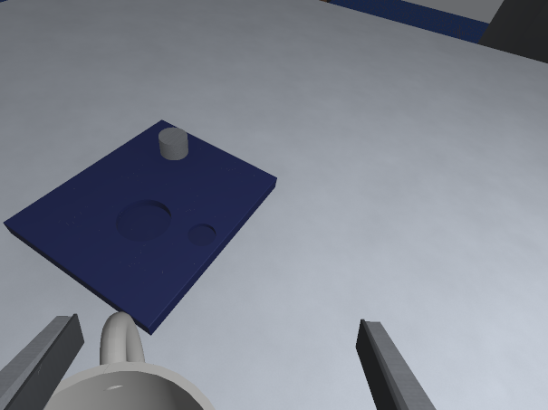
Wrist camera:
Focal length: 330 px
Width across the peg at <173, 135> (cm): 2.8
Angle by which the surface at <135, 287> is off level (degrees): 0
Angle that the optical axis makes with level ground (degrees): 48
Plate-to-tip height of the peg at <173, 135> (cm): 1.9
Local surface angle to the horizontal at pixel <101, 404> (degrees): 90
